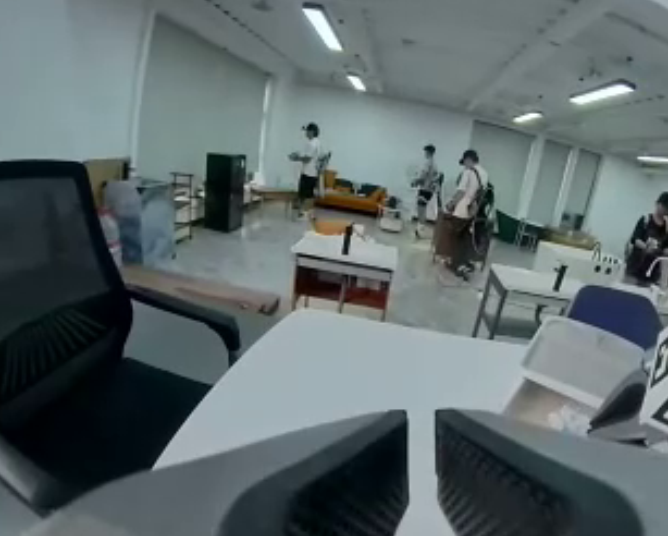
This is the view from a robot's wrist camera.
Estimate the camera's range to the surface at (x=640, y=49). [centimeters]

162.3cm

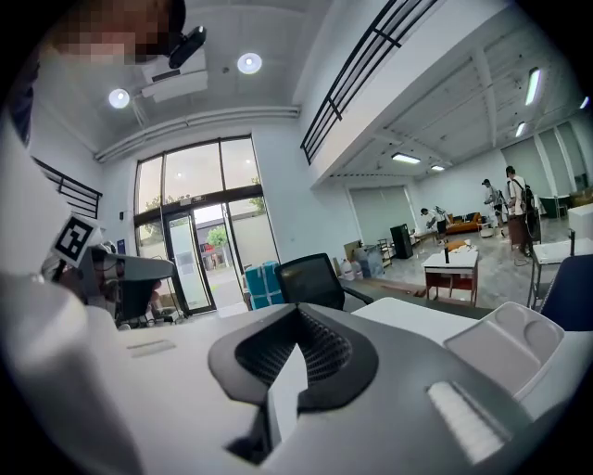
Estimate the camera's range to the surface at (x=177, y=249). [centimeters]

268.0cm

